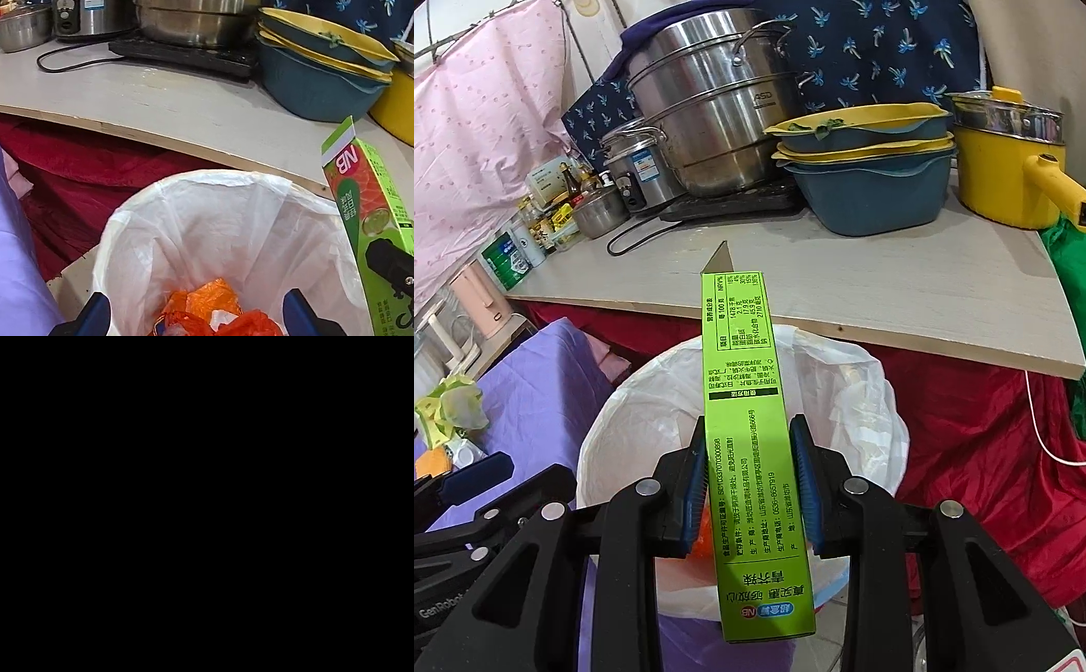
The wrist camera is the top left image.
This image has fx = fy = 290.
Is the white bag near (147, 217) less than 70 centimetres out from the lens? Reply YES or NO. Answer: YES
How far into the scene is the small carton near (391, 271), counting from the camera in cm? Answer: approx. 12.0 centimetres
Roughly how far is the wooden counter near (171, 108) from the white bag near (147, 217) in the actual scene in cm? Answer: approx. 17.4 centimetres
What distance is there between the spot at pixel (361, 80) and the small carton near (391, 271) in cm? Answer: approx. 31.9 centimetres
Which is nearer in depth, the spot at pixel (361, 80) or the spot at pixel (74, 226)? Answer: the spot at pixel (361, 80)
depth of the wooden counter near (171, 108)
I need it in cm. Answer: approx. 39.3 centimetres
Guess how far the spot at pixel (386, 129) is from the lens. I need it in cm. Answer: approx. 47.5 centimetres
